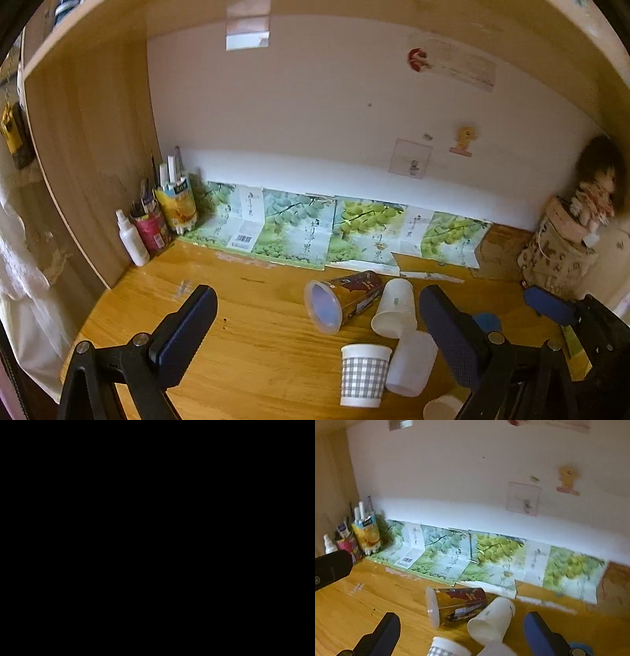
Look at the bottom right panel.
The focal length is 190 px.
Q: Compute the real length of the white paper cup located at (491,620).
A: 101mm.
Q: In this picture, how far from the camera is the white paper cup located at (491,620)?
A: 323mm.
